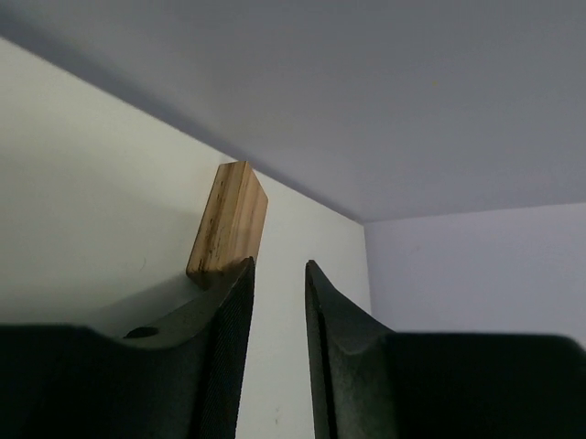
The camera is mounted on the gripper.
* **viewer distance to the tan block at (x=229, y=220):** 149mm.
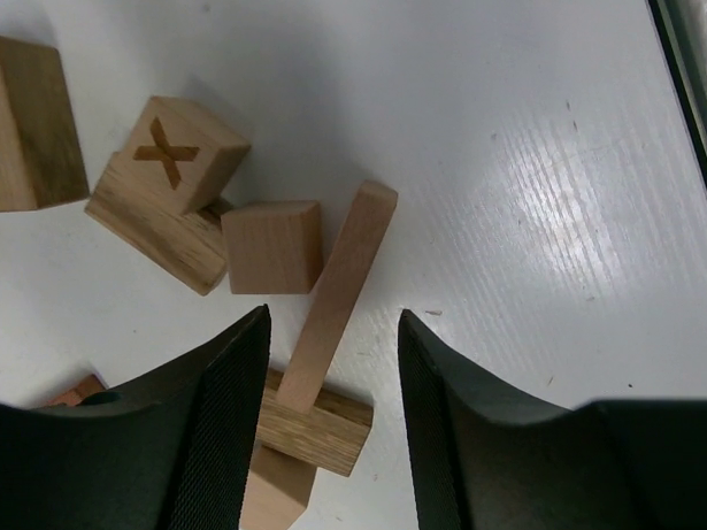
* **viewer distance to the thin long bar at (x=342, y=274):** 161mm.
